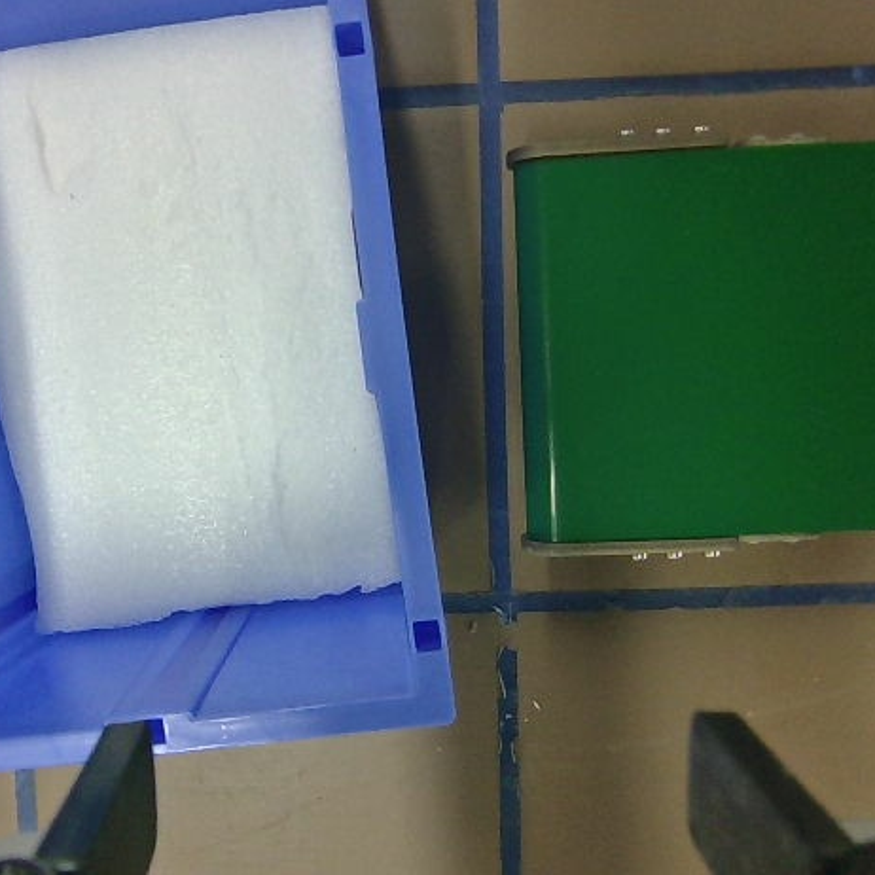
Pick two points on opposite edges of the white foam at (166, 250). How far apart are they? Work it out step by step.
True size ≈ 25.2 cm
Edges: (135, 31), (218, 604)
Size in pixels = √((218 − 135)² + (604 − 31)²) = 579 px
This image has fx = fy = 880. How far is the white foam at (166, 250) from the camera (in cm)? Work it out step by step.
Depth = focal length × true size ÷ size in pixels = 880 × 25.2 ÷ 579 = 38.3 cm
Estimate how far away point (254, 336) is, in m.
0.38
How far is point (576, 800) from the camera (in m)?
0.42
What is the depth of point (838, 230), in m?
0.33
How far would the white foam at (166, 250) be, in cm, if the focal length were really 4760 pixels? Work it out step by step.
Depth = focal length × true size ÷ size in pixels = 4760 × 25.2 ÷ 579 = 207.2 cm
